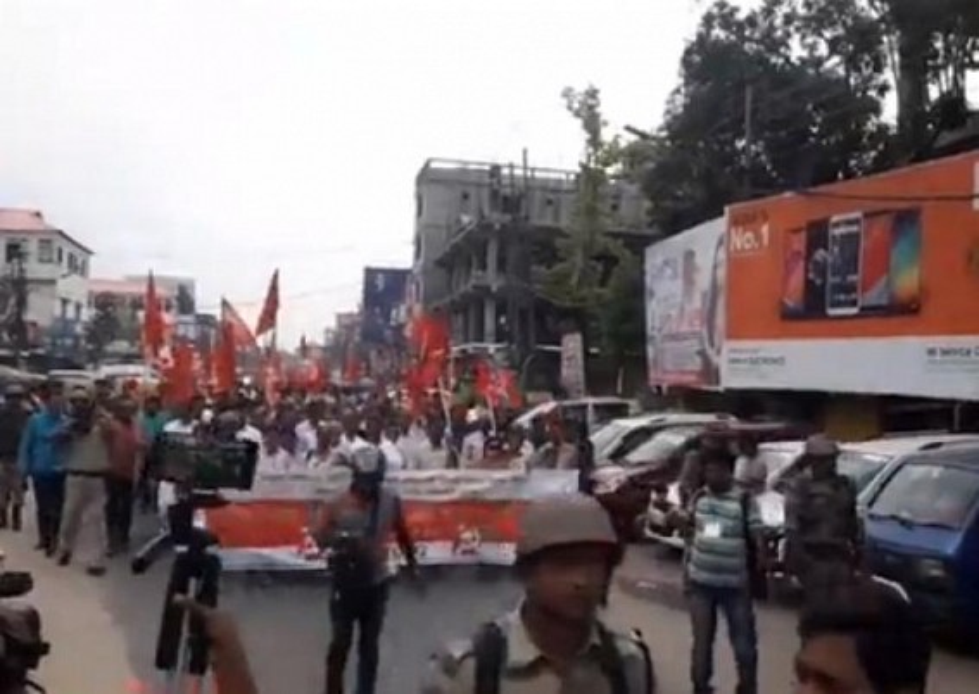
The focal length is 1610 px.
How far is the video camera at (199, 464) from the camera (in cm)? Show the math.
Edge pixels: (153, 458), (256, 467)
Physical size ≈ 39.5 cm
Apparent size = √((256 − 153)² + (467 − 458)²) = 103 px
Depth = focal length × physical size / apparent size = 1610 × 39.5 / 103 = 617.4 cm
